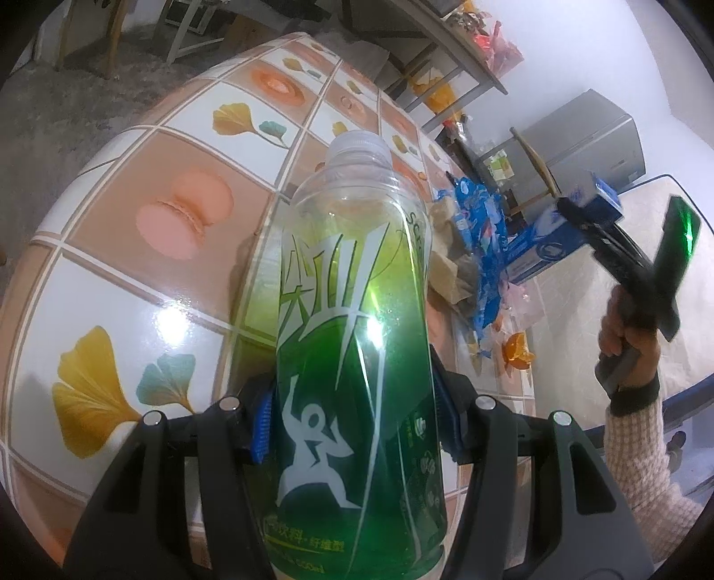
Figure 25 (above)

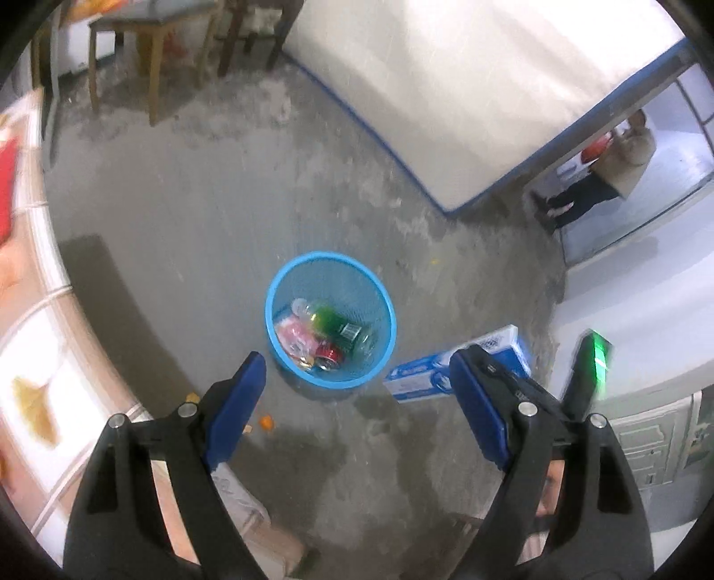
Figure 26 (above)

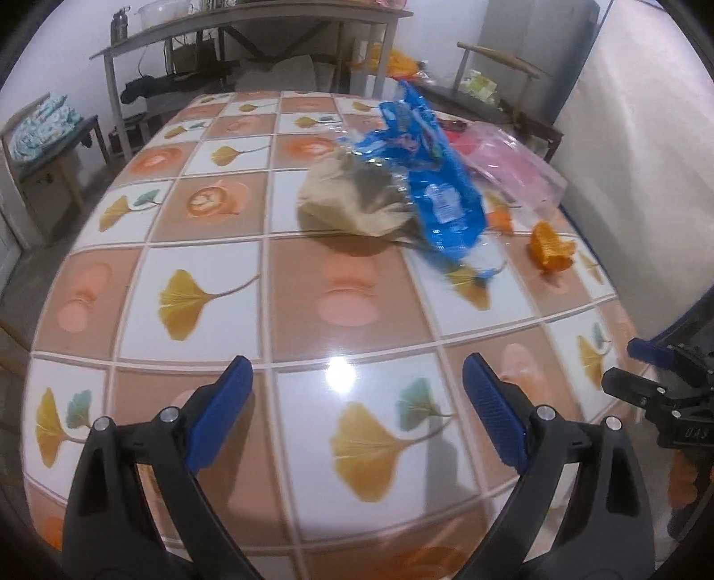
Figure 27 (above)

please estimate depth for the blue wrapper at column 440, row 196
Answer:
20.4 centimetres
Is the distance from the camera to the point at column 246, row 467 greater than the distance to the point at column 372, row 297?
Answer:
nope
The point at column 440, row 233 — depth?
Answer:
19.4 centimetres
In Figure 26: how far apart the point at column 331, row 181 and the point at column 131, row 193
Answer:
66.0 centimetres
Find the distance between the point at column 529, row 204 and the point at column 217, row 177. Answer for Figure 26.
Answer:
224.3 centimetres
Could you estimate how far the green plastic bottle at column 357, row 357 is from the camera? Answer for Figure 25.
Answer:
8.0 centimetres
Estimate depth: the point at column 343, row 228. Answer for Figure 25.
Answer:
10.0 centimetres
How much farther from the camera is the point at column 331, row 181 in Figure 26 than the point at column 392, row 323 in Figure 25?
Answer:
81.3 centimetres
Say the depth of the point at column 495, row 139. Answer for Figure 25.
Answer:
192.3 centimetres
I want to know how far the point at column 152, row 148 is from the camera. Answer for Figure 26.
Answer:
61.1 centimetres
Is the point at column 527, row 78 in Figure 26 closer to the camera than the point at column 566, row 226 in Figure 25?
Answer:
nope
